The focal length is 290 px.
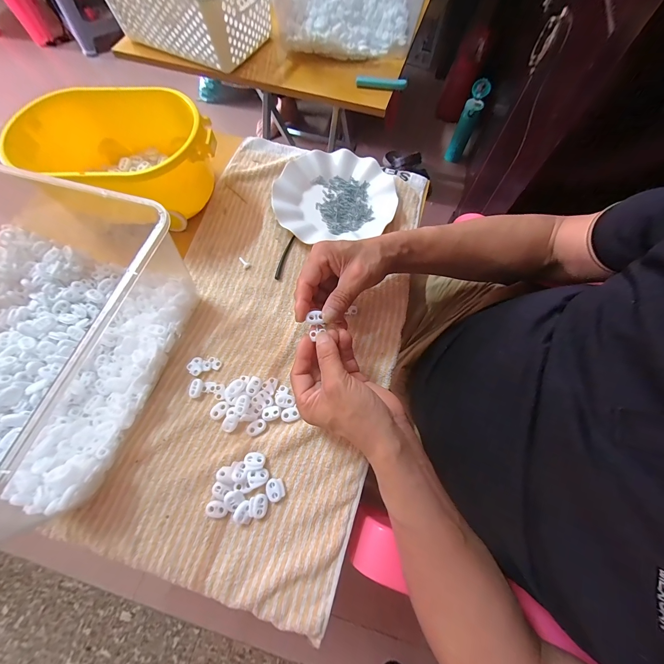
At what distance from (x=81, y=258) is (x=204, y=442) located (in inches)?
11.23

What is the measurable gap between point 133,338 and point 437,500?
36.9cm

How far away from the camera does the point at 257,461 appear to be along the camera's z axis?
0.310 meters

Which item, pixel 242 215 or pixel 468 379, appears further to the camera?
pixel 242 215

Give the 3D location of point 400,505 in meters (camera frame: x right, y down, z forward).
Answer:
(0.059, 0.149, 0.248)

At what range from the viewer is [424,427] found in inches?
14.37

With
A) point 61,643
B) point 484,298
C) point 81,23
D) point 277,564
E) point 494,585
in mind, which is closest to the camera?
point 494,585

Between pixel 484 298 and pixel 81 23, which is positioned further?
pixel 81 23

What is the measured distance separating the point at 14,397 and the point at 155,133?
0.402m

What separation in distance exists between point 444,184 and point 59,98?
3.836 ft

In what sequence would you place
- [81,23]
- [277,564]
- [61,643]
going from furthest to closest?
[81,23], [61,643], [277,564]

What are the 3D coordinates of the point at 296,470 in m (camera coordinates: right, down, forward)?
(-0.039, 0.151, 0.315)

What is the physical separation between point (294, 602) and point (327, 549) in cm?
5.4

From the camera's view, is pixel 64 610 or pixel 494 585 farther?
pixel 64 610

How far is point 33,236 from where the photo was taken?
1.208ft

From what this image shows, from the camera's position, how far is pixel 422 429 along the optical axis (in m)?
0.366

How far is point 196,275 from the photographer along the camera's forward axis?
40.2 centimetres

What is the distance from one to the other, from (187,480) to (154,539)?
60mm

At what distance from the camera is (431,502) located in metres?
0.248

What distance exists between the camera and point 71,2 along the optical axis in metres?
1.337

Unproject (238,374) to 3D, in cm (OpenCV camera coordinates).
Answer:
(-11.4, 5.2, 35.3)

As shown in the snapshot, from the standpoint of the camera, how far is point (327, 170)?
1.531 feet

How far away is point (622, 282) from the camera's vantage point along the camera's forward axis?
0.241 meters
